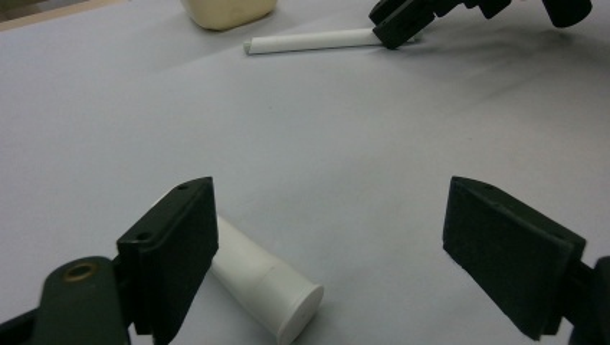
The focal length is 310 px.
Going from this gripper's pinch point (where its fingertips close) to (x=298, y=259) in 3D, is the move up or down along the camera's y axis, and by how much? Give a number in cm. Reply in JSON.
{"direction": "down", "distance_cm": 3.4}

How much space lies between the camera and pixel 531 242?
0.216 ft

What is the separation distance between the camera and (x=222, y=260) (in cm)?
13.0

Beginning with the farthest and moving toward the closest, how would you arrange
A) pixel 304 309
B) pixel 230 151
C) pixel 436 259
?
1. pixel 230 151
2. pixel 436 259
3. pixel 304 309

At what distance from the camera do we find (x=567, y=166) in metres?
0.173

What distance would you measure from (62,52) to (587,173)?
1.373ft

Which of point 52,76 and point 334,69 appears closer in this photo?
point 334,69

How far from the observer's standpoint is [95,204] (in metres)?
0.178

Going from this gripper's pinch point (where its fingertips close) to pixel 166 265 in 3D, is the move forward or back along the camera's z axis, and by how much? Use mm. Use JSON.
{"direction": "back", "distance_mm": 48}

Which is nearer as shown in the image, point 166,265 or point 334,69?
point 166,265

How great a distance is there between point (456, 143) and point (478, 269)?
124 millimetres

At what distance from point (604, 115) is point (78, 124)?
353 millimetres

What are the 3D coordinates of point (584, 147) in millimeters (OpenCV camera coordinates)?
(163, -15, 180)

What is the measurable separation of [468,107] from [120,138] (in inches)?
9.30

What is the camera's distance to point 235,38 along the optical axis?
0.285m

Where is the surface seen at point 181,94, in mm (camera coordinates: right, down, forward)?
(-94, -60, 238)

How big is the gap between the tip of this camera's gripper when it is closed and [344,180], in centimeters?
6.5

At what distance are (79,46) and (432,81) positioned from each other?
32.1cm

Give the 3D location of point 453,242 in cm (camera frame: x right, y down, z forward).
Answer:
(4.4, 2.0, 9.2)

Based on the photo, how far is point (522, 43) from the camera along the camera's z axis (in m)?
0.250

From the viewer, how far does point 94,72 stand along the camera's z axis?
0.873 ft

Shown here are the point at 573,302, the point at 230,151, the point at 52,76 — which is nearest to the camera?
the point at 573,302

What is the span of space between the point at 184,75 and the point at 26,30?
0.713 ft

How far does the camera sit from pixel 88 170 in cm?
19.6

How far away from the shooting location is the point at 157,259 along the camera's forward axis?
0.208 ft

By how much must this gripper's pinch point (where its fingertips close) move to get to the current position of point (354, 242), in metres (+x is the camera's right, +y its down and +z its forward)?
(0.015, 0.027, 0.040)

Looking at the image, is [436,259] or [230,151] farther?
[230,151]
